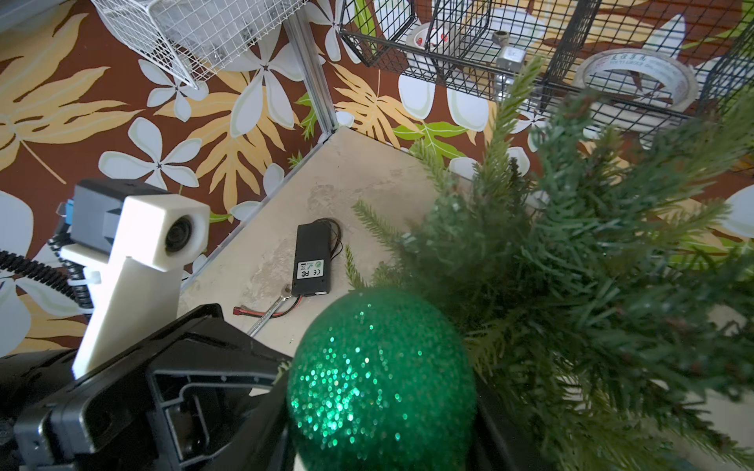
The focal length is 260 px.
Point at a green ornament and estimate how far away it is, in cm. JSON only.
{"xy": [379, 358], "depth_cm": 6.5}
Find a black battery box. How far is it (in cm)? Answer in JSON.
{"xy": [313, 264], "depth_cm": 50.1}
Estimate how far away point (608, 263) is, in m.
0.11
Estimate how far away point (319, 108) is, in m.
0.69
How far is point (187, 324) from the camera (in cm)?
15.5
